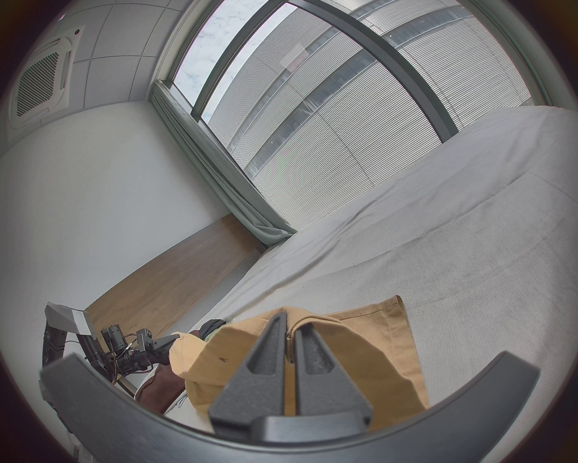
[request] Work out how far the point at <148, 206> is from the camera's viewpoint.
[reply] 0.91m
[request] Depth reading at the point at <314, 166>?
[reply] 1.02m
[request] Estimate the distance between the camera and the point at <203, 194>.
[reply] 1.27m
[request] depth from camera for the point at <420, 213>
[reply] 0.30m
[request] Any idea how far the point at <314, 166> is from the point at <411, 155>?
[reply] 0.63m
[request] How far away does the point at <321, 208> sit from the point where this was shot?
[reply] 1.12m
